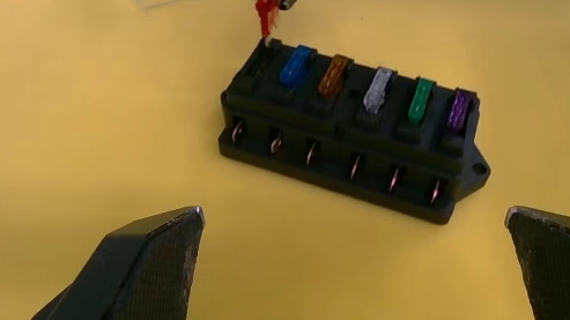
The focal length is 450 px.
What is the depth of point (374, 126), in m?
0.158
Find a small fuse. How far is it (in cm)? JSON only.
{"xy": [374, 101], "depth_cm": 16.0}
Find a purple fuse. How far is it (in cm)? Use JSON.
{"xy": [464, 97], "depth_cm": 16.3}
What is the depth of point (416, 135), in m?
0.155
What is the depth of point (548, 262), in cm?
8.6
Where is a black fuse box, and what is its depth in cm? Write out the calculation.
Location: (302, 134)
Edge pixels: (229, 86), (489, 169)
Apparent span = √((489 − 229)² + (169 − 86)²) = 273 px
True span ≈ 10.6 cm
Distance = focal length × true span ÷ apparent span = 450 × 10.6 ÷ 273 = 17.5 cm
